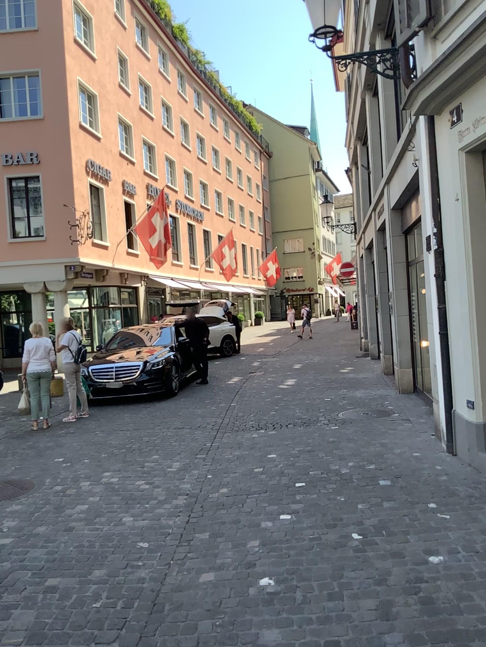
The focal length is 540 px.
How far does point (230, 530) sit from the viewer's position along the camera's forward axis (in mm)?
3801

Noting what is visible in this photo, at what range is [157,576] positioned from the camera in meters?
3.24

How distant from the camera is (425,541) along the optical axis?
11.0 ft

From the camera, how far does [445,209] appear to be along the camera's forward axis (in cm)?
488

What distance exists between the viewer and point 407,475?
15.2 feet

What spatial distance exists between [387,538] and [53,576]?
2.10 m

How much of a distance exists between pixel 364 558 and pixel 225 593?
859 mm

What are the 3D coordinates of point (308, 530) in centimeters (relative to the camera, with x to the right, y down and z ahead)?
(44, 143, 368)

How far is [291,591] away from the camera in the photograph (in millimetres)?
2941

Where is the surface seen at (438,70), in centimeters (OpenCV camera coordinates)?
(160, -207, 445)

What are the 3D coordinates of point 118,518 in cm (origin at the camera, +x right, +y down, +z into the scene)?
(-97, 153, 419)

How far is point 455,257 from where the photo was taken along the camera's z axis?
468cm

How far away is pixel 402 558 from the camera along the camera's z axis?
317 cm

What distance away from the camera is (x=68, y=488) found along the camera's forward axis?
194 inches
